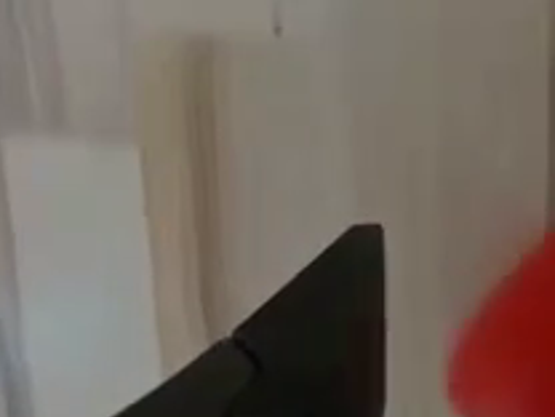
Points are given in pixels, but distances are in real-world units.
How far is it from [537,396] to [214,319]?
0.275ft

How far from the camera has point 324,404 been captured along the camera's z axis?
0.068 meters

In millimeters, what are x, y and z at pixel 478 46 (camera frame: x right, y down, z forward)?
(39, -31, 161)

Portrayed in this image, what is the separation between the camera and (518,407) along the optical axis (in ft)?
0.514

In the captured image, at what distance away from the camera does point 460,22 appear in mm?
161

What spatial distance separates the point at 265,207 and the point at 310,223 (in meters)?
0.011

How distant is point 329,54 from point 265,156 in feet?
0.092

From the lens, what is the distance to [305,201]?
0.622 feet

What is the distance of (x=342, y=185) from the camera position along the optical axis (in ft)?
0.604

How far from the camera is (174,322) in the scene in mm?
218

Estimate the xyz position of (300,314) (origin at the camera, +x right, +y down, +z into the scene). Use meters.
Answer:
(0.002, 0.010, 0.081)

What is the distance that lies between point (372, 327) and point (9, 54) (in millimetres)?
154

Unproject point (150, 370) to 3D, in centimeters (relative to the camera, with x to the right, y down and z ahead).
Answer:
(-3.0, 4.0, 22.6)

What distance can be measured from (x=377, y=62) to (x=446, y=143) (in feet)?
0.070

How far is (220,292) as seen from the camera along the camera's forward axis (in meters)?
0.208

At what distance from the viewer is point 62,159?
0.218 metres

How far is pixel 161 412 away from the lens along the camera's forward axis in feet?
0.216
